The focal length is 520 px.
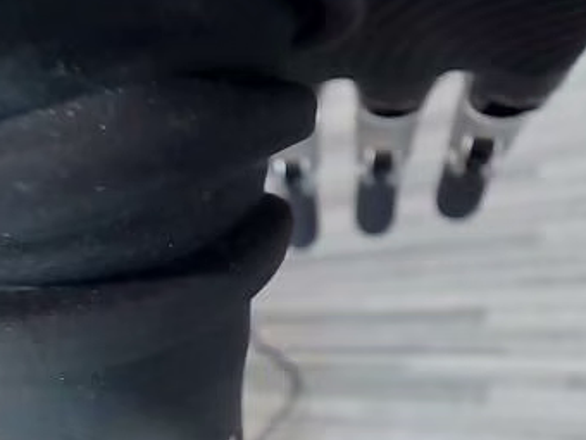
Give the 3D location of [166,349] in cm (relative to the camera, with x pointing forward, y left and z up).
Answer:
(6.4, 1.5, -1.6)

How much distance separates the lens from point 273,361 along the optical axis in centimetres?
73.2

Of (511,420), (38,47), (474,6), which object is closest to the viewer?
(38,47)

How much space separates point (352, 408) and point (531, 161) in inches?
16.34

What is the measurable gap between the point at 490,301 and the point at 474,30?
2.012 ft

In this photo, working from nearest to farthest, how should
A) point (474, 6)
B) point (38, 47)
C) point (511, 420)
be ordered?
point (38, 47), point (474, 6), point (511, 420)

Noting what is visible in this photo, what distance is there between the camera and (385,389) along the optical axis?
0.640 meters

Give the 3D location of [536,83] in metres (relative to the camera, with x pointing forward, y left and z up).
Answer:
(0.100, -0.047, 0.026)

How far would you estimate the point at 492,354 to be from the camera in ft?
1.988

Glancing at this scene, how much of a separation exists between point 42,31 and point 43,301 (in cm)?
2.9

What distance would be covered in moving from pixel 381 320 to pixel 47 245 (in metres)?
0.664

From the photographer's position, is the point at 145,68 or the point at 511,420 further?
the point at 511,420

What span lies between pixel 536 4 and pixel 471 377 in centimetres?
59.7

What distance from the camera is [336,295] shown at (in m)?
0.742

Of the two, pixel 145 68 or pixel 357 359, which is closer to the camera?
pixel 145 68

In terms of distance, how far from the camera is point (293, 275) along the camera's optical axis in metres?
0.797

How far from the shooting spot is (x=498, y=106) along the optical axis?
4.19 inches

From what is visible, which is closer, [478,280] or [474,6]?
[474,6]

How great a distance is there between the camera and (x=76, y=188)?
0.052 meters

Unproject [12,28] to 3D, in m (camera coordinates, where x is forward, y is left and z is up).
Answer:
(0.046, 0.024, 0.016)

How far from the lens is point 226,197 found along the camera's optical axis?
6.2 cm

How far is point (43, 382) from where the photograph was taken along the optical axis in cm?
6.1

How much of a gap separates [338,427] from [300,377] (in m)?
0.088
